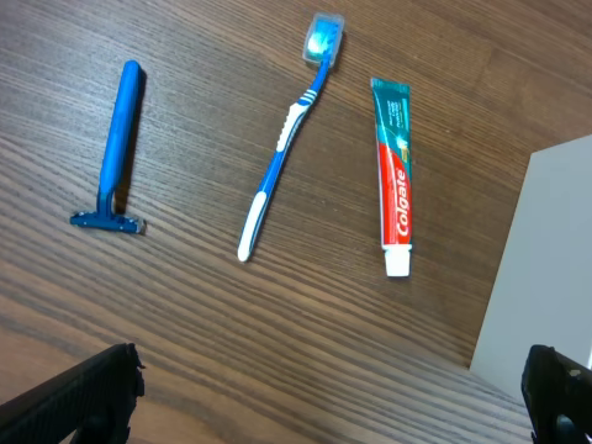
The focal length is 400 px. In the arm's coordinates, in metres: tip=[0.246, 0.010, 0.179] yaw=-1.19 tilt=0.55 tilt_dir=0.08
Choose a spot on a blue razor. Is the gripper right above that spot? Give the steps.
Blue razor: pixel (101, 220)
Spot straight below the gripper: (282, 286)
Offset right in the image ≈ -0.117 m
Offset up in the image ≈ 0.044 m
Image right, in the arm's axes = (cos(yaw), sin(yaw)) = (cos(-1.19), sin(-1.19)) = (0.372, -0.928)
Image up, in the arm's axes = (-sin(yaw), cos(yaw)) = (0.928, 0.372)
Move = offset right * image right + offset up * image up = -0.117 * (0.372, -0.928) + 0.044 * (0.928, 0.372) = (-0.003, 0.125) m
Goal = tip + move = (0.246, 0.010) + (-0.003, 0.125) = (0.243, 0.135) m
Distance to move = sqrt((-0.003)^2 + 0.125^2) = 0.125 m
Lined up (within 0.02 m)? 0.125 >= 0.02, so no
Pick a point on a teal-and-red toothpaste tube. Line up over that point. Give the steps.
Teal-and-red toothpaste tube: pixel (391, 93)
Spot straight below the gripper: (282, 286)
Offset right in the image ≈ 0.076 m
Offset up in the image ≈ 0.141 m
Image right, in the arm's axes = (cos(yaw), sin(yaw)) = (cos(-1.19), sin(-1.19)) = (0.372, -0.928)
Image up, in the arm's axes = (-sin(yaw), cos(yaw)) = (0.928, 0.372)
Move = offset right * image right + offset up * image up = 0.076 * (0.372, -0.928) + 0.141 * (0.928, 0.372) = (0.159, -0.018) m
Goal = tip + move = (0.246, 0.010) + (0.159, -0.018) = (0.405, -0.008) m
Distance to move = sqrt(0.159^2 + (-0.018)^2) = 0.160 m
Lined up before moving (within 0.02 m)? 0.160 >= 0.02, so no
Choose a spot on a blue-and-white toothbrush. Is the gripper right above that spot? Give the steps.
Blue-and-white toothbrush: pixel (326, 31)
Spot straight below the gripper: (282, 286)
Offset right in the image ≈ 0.026 m
Offset up in the image ≈ 0.181 m
Image right, in the arm's axes = (cos(yaw), sin(yaw)) = (cos(-1.19), sin(-1.19)) = (0.372, -0.928)
Image up, in the arm's axes = (-sin(yaw), cos(yaw)) = (0.928, 0.372)
Move = offset right * image right + offset up * image up = 0.026 * (0.372, -0.928) + 0.181 * (0.928, 0.372) = (0.178, 0.043) m
Goal = tip + move = (0.246, 0.010) + (0.178, 0.043) = (0.424, 0.053) m
Distance to move = sqrt(0.178^2 + 0.043^2) = 0.183 m
Lined up (within 0.02 m)? 0.183 >= 0.02, so no
